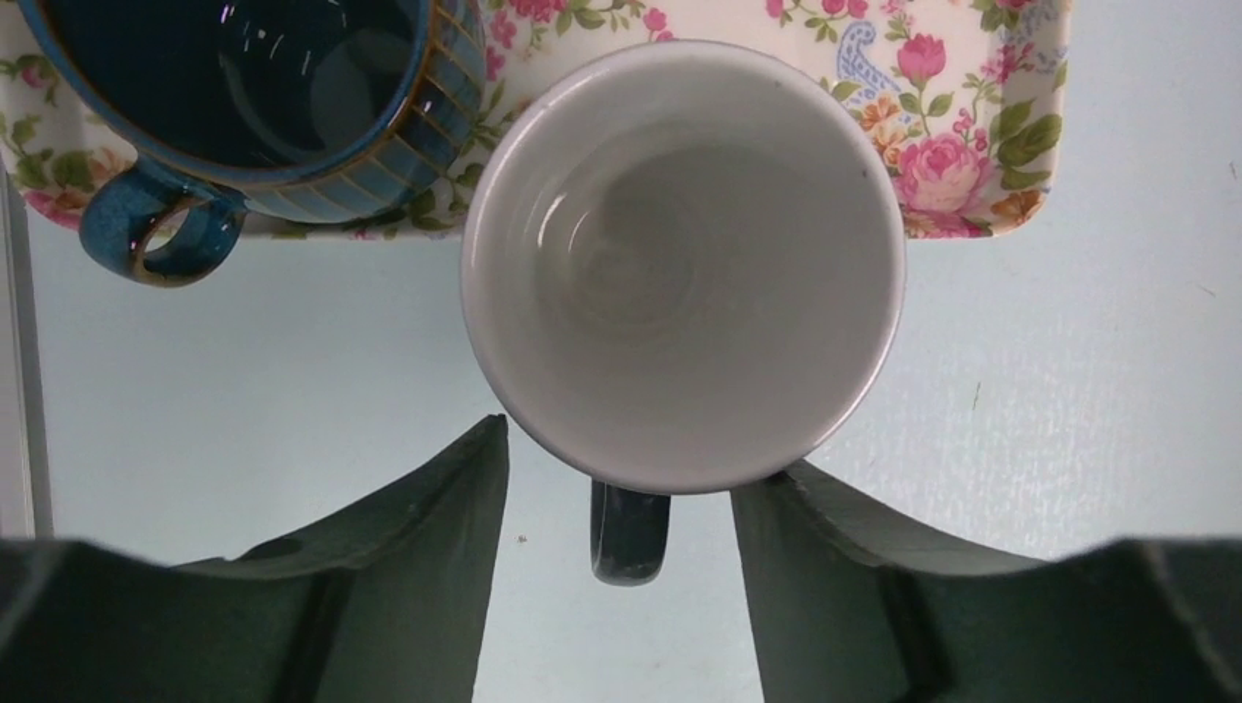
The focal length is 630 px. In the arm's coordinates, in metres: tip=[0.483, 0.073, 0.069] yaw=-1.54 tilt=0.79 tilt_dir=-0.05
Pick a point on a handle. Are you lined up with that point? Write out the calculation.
Handle: at (148, 194)
Spot straight below the gripper: (618, 432)
Error right in the picture ≈ -0.098 m
Error up in the picture ≈ 0.054 m
Picture right, in the arm's axes = (cos(yaw), sin(yaw)) = (cos(-1.54), sin(-1.54)) = (0.031, -1.000)
Picture up, in the arm's axes = (-sin(yaw), cos(yaw)) = (1.000, 0.031)
Move = error right · picture right + error up · picture up = -0.098 · (0.031, -1.000) + 0.054 · (1.000, 0.031) = (0.051, 0.100) m
Goal = tip + move = (0.483, 0.073) + (0.051, 0.100) = (0.534, 0.173) m
Distance to move = √(0.051² + 0.100²) = 0.112 m
Lined up (within 0.02 m)? 0.112 ≥ 0.02, so no
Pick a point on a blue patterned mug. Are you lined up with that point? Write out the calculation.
Blue patterned mug: at (290, 106)
Spot straight below the gripper: (618, 432)
Error right in the picture ≈ -0.091 m
Error up in the picture ≈ 0.087 m
Picture right, in the arm's axes = (cos(yaw), sin(yaw)) = (cos(-1.54), sin(-1.54)) = (0.031, -1.000)
Picture up, in the arm's axes = (-sin(yaw), cos(yaw)) = (1.000, 0.031)
Move = error right · picture right + error up · picture up = -0.091 · (0.031, -1.000) + 0.087 · (1.000, 0.031) = (0.084, 0.094) m
Goal = tip + move = (0.483, 0.073) + (0.084, 0.094) = (0.567, 0.167) m
Distance to move = √(0.084² + 0.094²) = 0.126 m
Lined up (within 0.02 m)? 0.126 ≥ 0.02, so no
